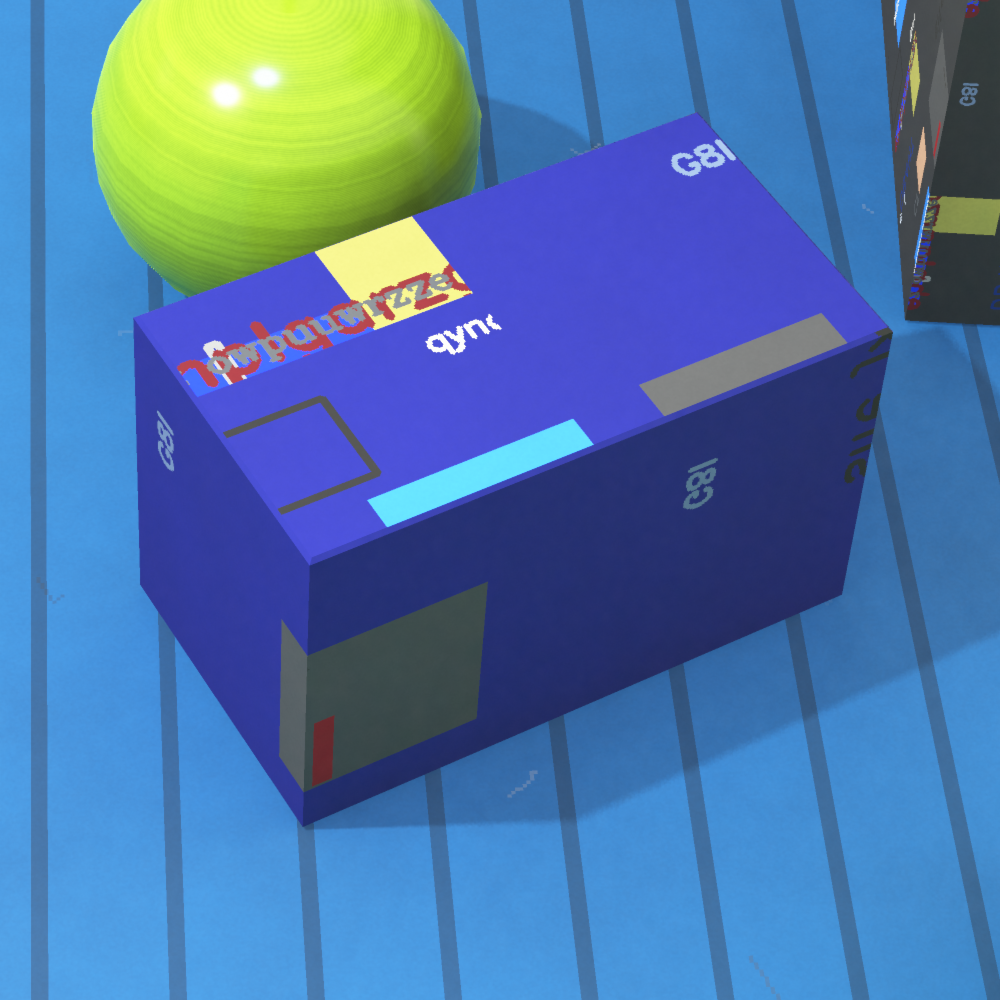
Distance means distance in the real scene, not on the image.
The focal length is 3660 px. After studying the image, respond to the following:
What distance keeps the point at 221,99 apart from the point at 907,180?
5.95 inches

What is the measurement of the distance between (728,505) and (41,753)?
0.430ft

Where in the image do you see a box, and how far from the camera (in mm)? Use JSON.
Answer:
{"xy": [501, 459], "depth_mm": 613}

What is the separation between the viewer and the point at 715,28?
80.0 centimetres

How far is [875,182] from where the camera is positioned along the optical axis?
2.527ft

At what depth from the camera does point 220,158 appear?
2.243 ft

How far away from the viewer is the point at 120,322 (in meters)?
0.731

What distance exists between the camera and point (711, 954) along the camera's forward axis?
63.7cm

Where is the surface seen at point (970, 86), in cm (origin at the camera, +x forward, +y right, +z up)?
(69.5, 8.9, 7.9)

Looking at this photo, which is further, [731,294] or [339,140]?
[339,140]

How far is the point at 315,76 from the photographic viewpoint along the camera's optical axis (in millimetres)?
684

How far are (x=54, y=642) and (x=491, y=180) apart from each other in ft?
0.498

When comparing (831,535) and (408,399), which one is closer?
(408,399)

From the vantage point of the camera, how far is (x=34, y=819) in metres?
0.648

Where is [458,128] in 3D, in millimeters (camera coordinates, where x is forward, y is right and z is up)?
(702, -8, 71)

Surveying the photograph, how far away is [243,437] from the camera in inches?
24.13

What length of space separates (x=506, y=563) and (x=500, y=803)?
0.174 ft
